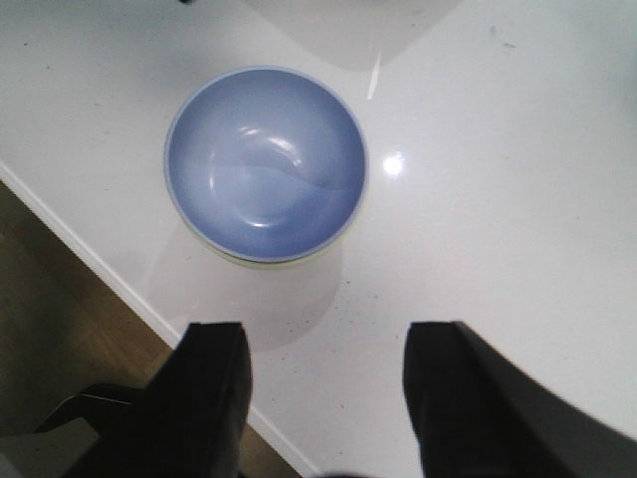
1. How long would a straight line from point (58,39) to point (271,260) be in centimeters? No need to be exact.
~32 cm
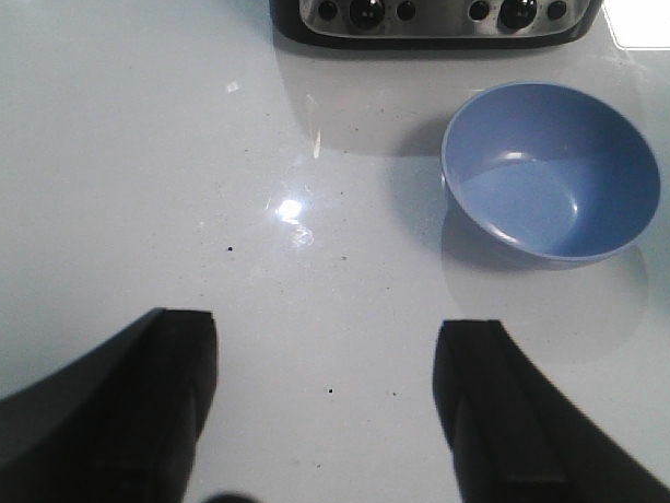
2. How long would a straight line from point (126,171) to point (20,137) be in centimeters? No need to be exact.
~9 cm
